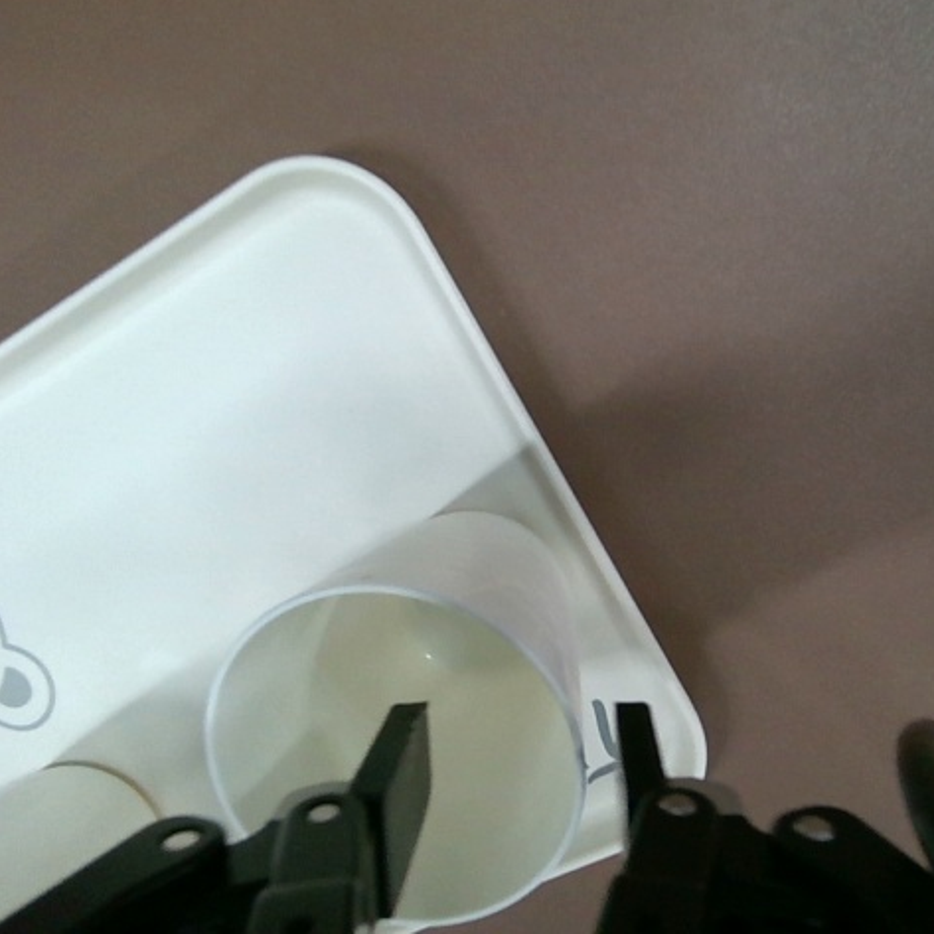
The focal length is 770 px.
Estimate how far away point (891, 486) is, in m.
0.21
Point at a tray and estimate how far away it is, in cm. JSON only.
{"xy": [277, 386], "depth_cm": 21.8}
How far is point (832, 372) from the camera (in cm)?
20.7
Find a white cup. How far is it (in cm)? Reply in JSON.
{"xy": [510, 755], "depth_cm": 18.6}
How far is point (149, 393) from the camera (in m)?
0.22
